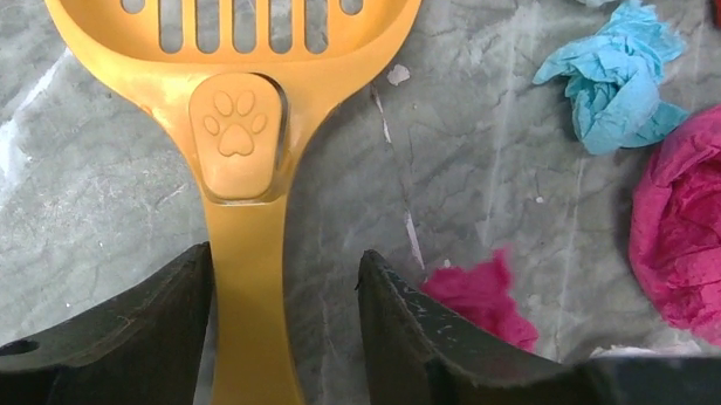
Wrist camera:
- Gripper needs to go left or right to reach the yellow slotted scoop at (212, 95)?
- left
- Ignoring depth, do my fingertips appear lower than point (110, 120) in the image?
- yes
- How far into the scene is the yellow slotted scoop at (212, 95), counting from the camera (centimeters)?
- 11.2 cm
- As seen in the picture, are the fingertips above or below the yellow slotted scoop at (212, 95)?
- below
